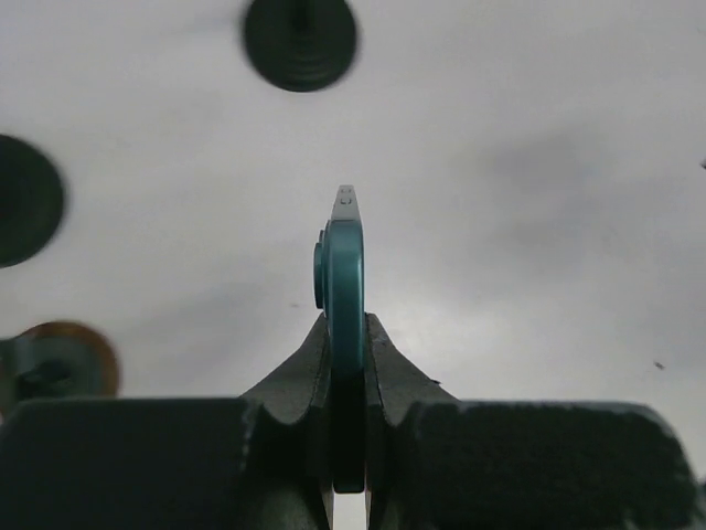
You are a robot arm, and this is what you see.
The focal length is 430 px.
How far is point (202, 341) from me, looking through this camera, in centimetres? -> 36
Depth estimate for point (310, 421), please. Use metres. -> 0.06
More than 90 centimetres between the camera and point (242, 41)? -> No.
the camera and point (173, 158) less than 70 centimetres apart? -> Yes.
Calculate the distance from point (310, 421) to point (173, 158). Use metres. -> 0.37
